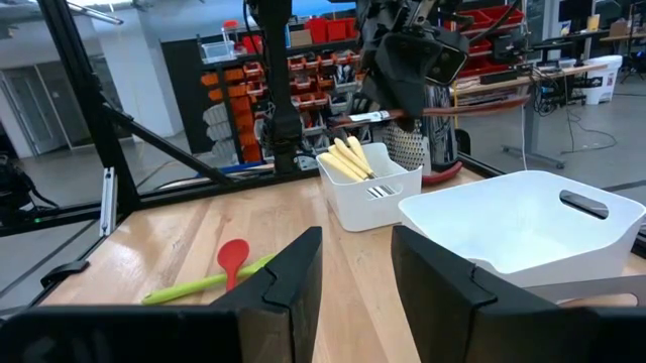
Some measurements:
Q: The red spoon at pixel 234,251: left or right of the hand?
A: Left
Q: Determine the vertical component, in the gripper camera image, of the red spoon at pixel 234,251's offset from the gripper's pointing line. Answer in cm.
A: Down 18.5 cm
Q: How far forward is the red spoon at pixel 234,251, measured from the fingertips along where the gripper points? Answer in cm.
A: 29.0 cm
